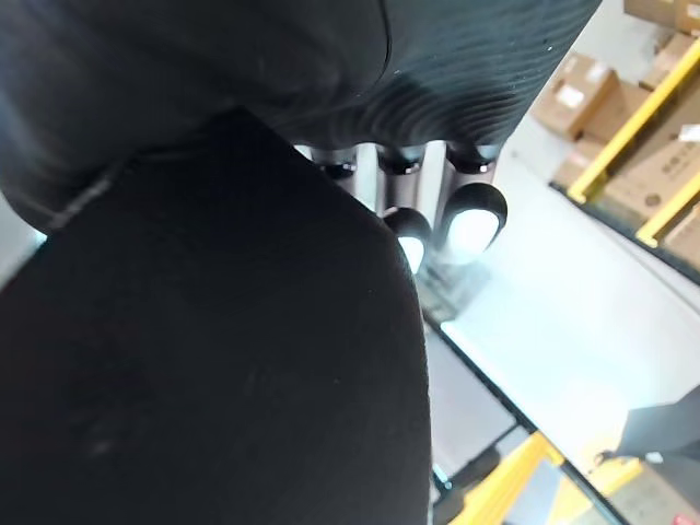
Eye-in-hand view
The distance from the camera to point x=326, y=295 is 0.063 m.
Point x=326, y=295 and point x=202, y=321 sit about 0.023 m from each other.
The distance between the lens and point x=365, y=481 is 0.051 m.
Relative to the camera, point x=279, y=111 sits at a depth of 0.059 m.
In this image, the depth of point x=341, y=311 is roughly 0.064 m.
